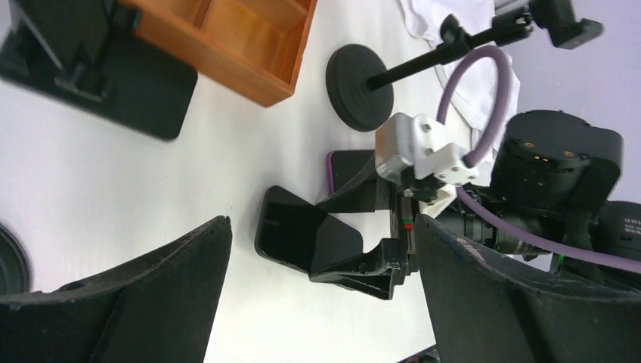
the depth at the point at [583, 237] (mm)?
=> The camera is separated from the point at [583, 237] by 220 mm.
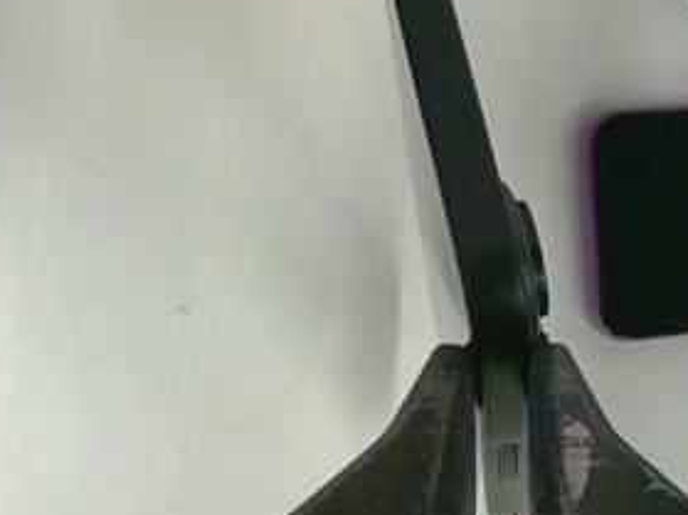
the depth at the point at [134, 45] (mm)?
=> The camera is separated from the point at [134, 45] by 300 mm.
